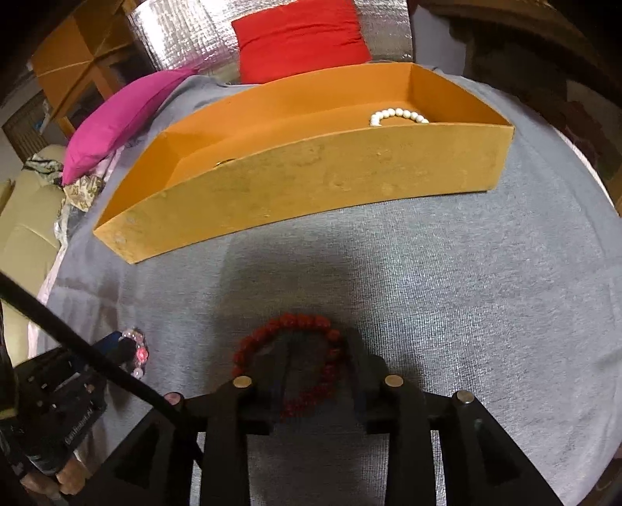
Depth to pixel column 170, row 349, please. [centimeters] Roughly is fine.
About 14 centimeters.
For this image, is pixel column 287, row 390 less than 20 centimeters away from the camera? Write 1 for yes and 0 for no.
1
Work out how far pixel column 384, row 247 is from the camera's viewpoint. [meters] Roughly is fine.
About 0.15 meters.
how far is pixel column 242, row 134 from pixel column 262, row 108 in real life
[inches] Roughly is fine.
About 2 inches.
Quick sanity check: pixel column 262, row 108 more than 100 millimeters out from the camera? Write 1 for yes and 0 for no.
1
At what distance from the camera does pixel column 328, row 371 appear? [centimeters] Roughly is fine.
About 12 centimeters.
